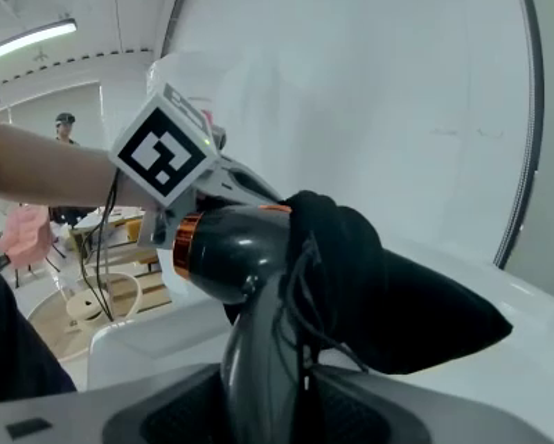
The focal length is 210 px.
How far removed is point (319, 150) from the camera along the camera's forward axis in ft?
1.835

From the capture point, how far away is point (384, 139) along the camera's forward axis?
40.2 cm

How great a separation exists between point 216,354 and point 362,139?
48.2 centimetres

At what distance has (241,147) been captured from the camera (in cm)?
87.2

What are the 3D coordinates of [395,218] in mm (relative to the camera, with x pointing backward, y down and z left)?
(-404, -13, -241)

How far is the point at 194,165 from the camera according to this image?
157mm

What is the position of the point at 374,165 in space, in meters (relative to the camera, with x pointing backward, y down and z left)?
(-0.431, -0.123, -0.206)

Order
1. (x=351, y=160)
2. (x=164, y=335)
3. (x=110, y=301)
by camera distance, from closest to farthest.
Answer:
1. (x=164, y=335)
2. (x=351, y=160)
3. (x=110, y=301)

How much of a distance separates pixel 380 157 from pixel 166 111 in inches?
16.06

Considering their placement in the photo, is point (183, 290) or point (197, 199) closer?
point (197, 199)

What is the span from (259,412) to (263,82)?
0.863 m

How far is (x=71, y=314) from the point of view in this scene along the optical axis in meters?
0.457

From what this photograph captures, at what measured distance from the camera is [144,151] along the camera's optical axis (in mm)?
144

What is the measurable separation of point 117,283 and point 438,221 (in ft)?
5.480

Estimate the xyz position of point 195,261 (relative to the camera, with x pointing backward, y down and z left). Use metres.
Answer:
(-0.119, 0.023, 0.049)

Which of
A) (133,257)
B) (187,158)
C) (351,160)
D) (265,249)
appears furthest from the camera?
(133,257)

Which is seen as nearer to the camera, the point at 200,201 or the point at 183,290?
the point at 200,201

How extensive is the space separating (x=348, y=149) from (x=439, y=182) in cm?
21.9

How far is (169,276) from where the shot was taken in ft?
2.566

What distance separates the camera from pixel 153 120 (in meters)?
0.135

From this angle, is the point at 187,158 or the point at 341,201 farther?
the point at 341,201

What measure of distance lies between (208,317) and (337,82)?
55.9 cm

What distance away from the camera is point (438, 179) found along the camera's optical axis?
1.057ft
